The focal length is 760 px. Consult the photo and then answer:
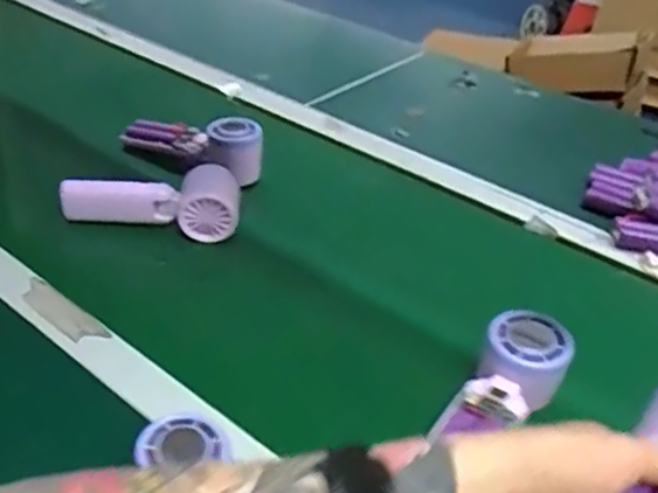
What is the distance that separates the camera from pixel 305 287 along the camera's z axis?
751 mm

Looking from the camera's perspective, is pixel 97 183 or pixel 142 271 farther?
pixel 142 271

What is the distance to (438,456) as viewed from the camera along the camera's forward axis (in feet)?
1.25

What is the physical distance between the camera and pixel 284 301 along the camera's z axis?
756 millimetres

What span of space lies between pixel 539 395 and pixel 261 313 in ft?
0.98

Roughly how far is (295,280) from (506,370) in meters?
0.25

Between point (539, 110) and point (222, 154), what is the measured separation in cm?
45.7

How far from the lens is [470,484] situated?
38.9 cm

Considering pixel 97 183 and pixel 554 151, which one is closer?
pixel 97 183

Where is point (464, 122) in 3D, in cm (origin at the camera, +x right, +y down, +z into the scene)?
(15.7, -15.0, 97.8)

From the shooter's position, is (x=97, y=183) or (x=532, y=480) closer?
(x=532, y=480)

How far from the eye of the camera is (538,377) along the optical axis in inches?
21.92

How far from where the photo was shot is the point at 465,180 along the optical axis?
0.80 metres

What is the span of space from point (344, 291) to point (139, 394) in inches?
9.52

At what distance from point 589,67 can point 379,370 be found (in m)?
0.85

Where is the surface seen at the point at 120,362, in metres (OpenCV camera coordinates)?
(-0.165, 0.092, 0.579)

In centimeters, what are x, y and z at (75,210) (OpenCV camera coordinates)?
(-23.6, -3.4, 68.1)

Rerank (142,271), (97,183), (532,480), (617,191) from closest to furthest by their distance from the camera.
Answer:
(532,480) < (97,183) < (142,271) < (617,191)

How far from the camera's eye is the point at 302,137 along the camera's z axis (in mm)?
827

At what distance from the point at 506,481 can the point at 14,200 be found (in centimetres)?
144.5

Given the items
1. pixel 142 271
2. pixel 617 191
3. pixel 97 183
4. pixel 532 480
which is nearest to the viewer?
pixel 532 480

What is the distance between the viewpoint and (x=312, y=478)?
358mm

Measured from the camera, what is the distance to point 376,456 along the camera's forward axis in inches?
15.04
